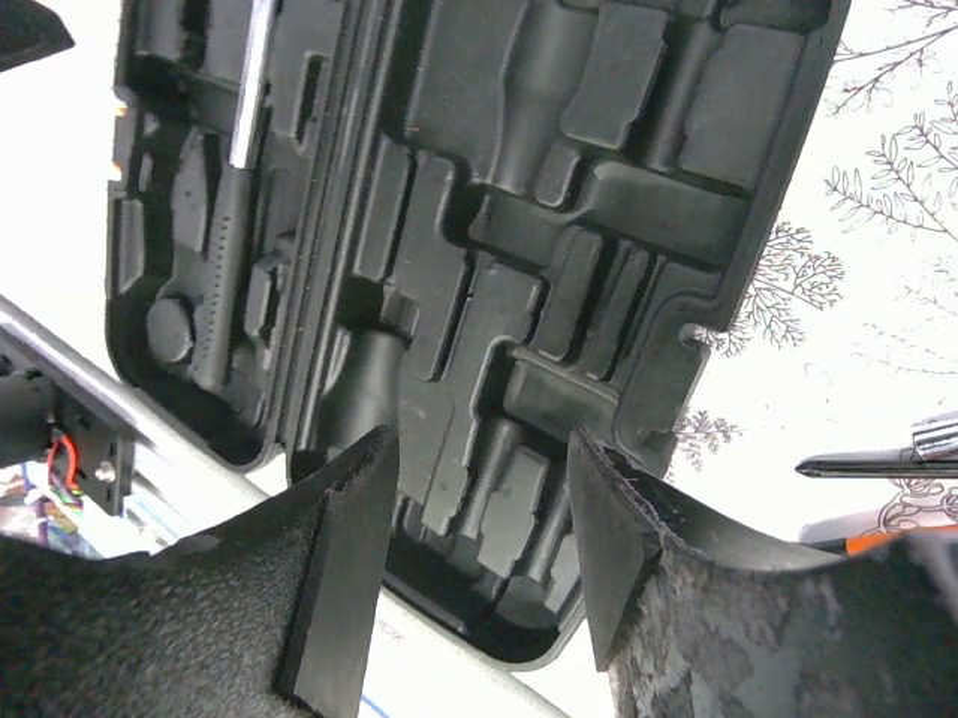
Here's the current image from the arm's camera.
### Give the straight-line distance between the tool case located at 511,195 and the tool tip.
9.3cm.

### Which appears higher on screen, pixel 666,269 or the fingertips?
Pixel 666,269.

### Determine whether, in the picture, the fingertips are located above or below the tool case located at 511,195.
Below.

